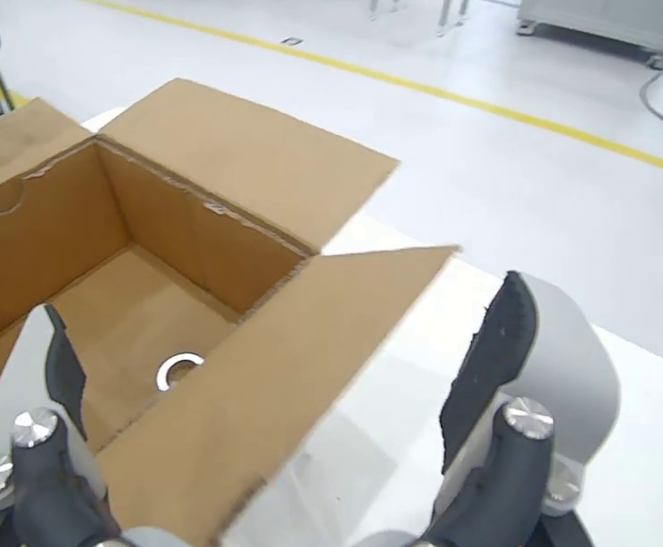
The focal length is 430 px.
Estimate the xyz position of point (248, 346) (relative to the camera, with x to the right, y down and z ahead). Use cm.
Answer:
(-5.0, 4.4, 24.9)

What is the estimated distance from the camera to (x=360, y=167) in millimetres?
374

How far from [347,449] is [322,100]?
213.9 cm

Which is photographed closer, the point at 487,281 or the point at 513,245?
the point at 487,281

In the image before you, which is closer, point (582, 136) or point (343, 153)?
point (343, 153)

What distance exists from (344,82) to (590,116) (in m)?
1.307

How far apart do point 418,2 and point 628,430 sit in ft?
12.584

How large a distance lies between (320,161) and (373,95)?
212.8 centimetres

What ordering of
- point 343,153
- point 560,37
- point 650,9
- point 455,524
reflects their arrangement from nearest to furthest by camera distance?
point 455,524 → point 343,153 → point 650,9 → point 560,37

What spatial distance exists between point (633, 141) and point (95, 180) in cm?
247.9

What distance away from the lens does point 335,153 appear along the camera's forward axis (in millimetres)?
385

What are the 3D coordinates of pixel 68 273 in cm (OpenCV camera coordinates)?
(-31.7, 0.0, 48.1)

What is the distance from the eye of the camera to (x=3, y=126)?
0.437m

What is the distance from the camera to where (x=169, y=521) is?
15.9cm

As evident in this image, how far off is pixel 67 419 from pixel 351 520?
329 millimetres

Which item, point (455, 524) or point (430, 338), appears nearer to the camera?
point (455, 524)

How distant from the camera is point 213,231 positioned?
1.313ft

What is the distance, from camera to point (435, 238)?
158.6 centimetres

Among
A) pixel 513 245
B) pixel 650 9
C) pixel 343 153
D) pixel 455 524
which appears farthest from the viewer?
pixel 650 9

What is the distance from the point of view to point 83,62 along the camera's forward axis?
2368mm

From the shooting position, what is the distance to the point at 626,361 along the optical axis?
0.466m

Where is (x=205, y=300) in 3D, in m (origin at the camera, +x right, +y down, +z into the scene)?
(-0.149, 0.032, 0.488)

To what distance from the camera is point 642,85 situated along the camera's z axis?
2.614 metres
